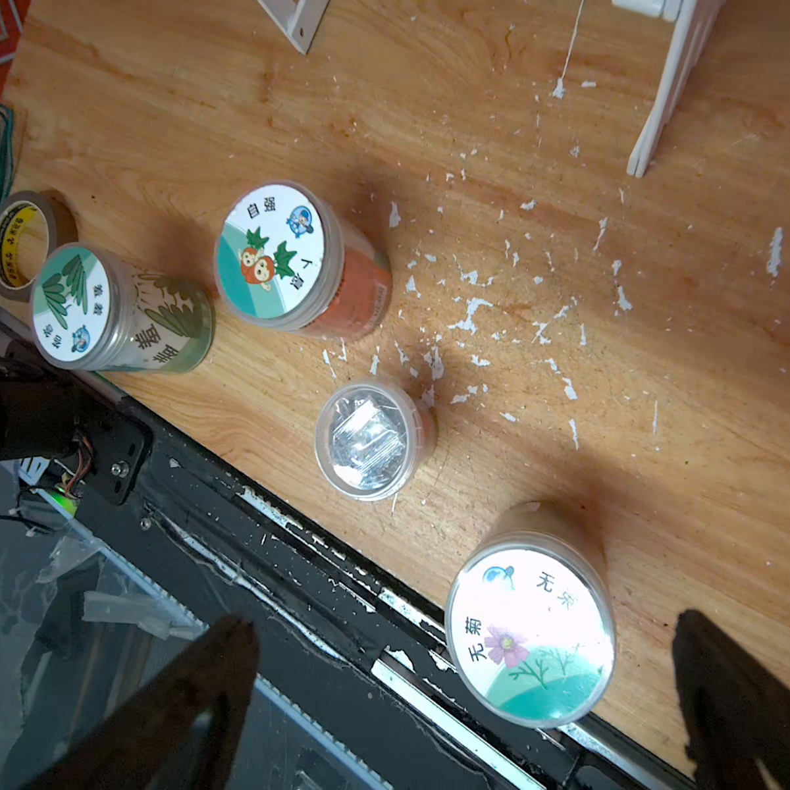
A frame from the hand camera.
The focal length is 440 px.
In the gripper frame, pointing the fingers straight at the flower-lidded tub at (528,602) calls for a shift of 3.2 cm to the right and 9.7 cm down.
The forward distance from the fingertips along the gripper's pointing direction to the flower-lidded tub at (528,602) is 8.7 cm.
